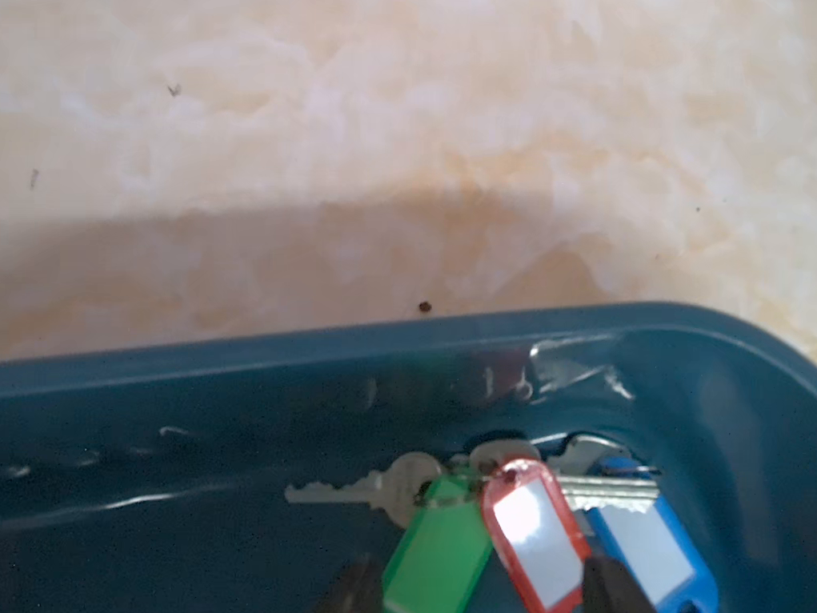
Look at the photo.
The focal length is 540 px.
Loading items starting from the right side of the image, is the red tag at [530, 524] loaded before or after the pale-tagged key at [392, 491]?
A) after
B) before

B)

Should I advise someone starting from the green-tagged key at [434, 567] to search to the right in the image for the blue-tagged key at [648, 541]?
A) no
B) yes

B)

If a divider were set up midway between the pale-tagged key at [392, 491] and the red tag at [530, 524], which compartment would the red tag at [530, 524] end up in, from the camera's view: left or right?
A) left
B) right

B)

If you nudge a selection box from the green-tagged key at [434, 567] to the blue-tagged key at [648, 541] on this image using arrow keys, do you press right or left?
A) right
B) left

A)

